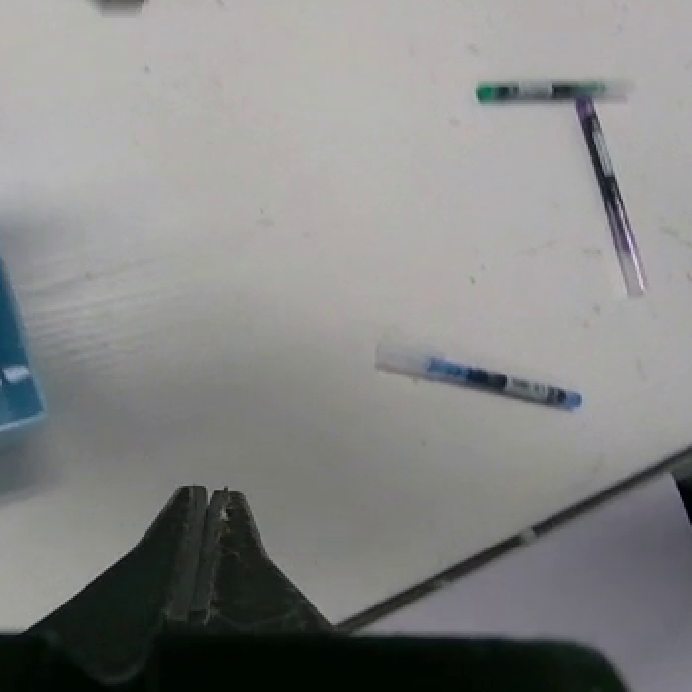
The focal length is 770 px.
Where is the blue-white pen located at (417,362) left-right relative to the gripper fingers, and how far in centimetres?
Answer:
right: 10.5
From the camera, how far is the blue-white pen in centimetres? Digits only.
Answer:
43.5
